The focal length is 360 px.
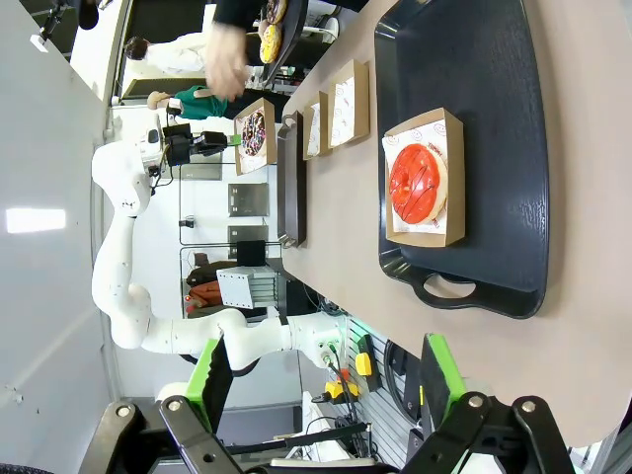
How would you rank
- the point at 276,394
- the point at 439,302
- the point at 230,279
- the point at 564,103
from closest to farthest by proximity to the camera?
the point at 564,103 → the point at 439,302 → the point at 230,279 → the point at 276,394

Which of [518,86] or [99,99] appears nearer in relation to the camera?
[518,86]

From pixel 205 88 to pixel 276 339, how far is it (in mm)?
2403

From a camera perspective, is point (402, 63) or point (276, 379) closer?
point (402, 63)

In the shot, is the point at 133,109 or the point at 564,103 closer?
the point at 564,103

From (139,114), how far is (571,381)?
5055 millimetres

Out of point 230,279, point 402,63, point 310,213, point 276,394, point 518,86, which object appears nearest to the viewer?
point 518,86

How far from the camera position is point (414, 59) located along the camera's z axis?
1.412ft

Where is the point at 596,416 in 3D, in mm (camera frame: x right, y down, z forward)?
(224, 138, 199)

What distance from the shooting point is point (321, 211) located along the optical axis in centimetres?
85.5

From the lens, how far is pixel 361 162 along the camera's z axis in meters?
0.623

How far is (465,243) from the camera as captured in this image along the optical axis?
1.199 feet

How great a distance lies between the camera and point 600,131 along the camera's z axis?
7.93 inches

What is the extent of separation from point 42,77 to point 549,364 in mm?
3529

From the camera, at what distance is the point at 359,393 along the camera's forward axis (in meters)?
0.988

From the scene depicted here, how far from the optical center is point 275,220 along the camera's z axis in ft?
15.232

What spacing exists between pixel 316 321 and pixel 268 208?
3.659 metres

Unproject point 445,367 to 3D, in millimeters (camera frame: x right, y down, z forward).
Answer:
(42, 40, 106)

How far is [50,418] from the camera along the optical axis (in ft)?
6.917

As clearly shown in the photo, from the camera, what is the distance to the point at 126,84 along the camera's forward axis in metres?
4.226

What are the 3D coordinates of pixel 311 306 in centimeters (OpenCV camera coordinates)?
(-3.0, 34.3, 194.9)

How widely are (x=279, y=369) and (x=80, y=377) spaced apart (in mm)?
2630

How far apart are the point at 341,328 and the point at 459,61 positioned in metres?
0.894
